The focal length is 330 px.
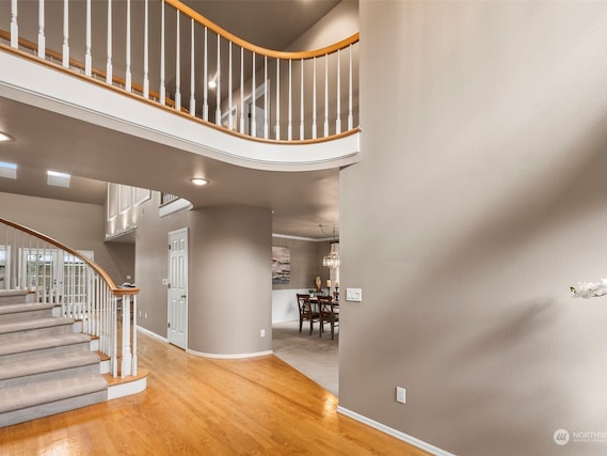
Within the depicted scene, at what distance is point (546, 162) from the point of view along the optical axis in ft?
7.08

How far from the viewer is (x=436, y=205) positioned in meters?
2.68

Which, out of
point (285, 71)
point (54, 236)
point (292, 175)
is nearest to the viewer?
point (292, 175)

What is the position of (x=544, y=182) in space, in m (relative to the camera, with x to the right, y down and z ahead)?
(1.53, -0.29, 2.16)

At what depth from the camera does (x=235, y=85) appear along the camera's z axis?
6204mm

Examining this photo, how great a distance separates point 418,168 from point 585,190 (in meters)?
1.10

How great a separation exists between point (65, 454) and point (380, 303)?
2.82 metres

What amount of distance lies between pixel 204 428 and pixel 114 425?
85cm

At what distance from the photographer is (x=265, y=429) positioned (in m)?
2.93

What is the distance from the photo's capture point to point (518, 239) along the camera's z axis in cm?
225

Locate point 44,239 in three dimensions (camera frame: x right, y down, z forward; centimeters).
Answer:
(-362, 16, 447)

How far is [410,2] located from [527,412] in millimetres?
3289

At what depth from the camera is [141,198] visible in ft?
26.9

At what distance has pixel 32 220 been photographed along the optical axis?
987 cm

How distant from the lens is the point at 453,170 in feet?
8.55

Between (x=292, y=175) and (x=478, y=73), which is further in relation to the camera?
(x=292, y=175)

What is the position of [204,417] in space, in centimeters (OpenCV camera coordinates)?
(-97, 183, 317)

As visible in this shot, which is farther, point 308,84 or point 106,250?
point 106,250

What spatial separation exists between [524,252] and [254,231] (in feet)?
13.6

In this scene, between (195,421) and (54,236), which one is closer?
(195,421)

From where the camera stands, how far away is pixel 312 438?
9.19 feet

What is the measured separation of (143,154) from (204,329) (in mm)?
3375

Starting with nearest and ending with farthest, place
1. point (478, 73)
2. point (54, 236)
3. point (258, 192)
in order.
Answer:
point (478, 73), point (258, 192), point (54, 236)
